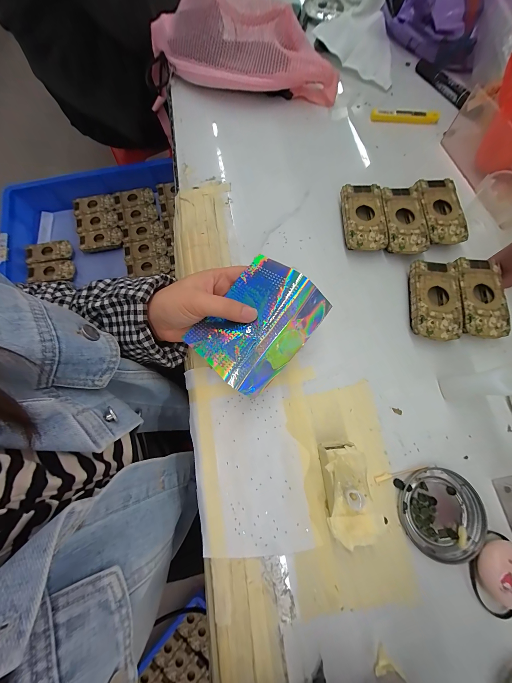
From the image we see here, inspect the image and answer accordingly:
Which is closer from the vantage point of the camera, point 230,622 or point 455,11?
point 230,622

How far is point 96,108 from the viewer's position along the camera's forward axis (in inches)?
24.15

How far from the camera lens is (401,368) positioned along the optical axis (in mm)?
288

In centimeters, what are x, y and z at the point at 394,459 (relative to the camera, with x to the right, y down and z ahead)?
(14.5, 12.4, 26.3)

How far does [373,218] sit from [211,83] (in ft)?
1.11

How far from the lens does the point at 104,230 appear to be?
0.61 meters

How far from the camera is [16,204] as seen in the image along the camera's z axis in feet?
1.95

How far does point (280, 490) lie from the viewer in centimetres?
25.6

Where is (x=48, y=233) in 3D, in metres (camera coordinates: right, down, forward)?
(-0.531, -0.277, 0.639)

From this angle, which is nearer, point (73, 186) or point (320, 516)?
point (320, 516)

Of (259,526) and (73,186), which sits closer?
(259,526)

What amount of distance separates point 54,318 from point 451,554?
41.3 centimetres

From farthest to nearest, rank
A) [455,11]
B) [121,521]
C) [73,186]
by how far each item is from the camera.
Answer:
[73,186] → [455,11] → [121,521]

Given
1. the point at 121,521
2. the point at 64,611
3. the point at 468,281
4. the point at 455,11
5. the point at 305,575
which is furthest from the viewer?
the point at 455,11

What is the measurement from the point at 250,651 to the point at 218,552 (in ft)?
0.26

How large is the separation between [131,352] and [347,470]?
242 mm

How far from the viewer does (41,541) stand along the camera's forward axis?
0.13 metres

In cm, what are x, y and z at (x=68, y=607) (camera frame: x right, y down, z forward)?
(-11.4, 16.1, 15.1)

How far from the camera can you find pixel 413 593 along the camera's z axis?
0.23 meters

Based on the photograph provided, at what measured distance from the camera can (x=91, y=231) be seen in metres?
0.60

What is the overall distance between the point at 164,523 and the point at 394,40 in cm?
81.3

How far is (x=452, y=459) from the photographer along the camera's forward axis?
0.856 ft

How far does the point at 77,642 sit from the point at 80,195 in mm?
781
